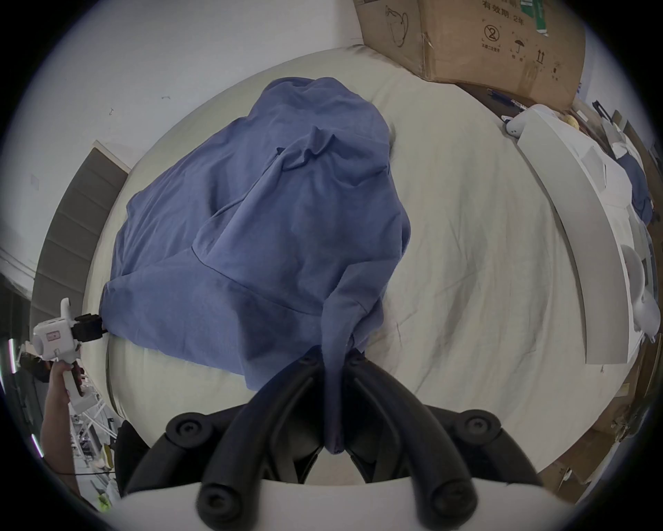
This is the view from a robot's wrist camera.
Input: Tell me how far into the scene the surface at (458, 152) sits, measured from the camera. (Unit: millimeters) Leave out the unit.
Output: 161
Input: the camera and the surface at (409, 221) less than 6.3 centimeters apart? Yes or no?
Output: no
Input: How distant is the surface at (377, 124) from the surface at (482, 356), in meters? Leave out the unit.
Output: 0.240
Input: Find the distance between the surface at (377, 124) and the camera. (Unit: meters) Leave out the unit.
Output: 0.178
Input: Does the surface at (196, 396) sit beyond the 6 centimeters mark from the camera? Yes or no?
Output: yes
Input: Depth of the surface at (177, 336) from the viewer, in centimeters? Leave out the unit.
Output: 15.4
